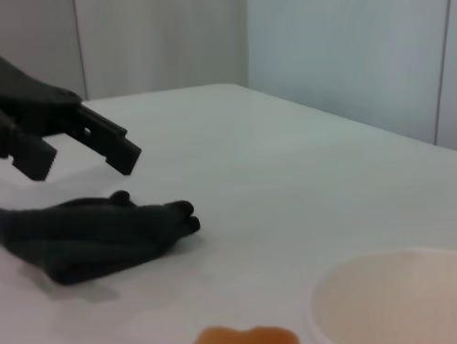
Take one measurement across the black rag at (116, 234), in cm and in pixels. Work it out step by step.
Physical size ≈ 12.2 cm
Edges: (6, 249), (199, 224)
Size in pixels = √((199 − 6)² + (249 − 224)²) = 195 px
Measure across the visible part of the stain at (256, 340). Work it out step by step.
Physical size ≈ 5.2 cm
Edges: (196, 340), (298, 340)
Size in pixels = 298 − 196 = 102 px
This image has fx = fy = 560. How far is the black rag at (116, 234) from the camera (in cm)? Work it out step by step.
Distance from the camera = focal length × physical size ÷ size in pixels = 560 × 12.2 ÷ 195 = 35.0 cm
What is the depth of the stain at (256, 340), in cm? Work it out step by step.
Distance from the camera = focal length × physical size ÷ size in pixels = 560 × 5.2 ÷ 102 = 28.5 cm
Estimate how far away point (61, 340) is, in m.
0.288
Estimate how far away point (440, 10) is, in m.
0.592
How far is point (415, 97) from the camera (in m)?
0.638
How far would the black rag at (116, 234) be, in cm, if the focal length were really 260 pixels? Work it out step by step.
Distance from the camera = focal length × physical size ÷ size in pixels = 260 × 12.2 ÷ 195 = 16.3 cm
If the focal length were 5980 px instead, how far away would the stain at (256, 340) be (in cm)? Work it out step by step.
Distance from the camera = focal length × physical size ÷ size in pixels = 5980 × 5.2 ÷ 102 = 304.9 cm
